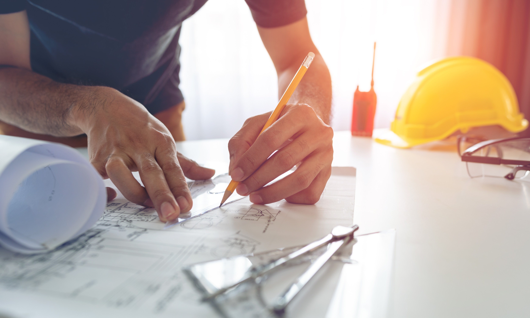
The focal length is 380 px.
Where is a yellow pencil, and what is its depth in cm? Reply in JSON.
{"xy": [277, 111], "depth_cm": 38.9}
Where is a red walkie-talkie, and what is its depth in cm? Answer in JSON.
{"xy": [364, 107], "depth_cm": 80.4}
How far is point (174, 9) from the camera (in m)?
0.58
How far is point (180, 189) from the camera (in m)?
0.35
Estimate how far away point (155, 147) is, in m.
0.39
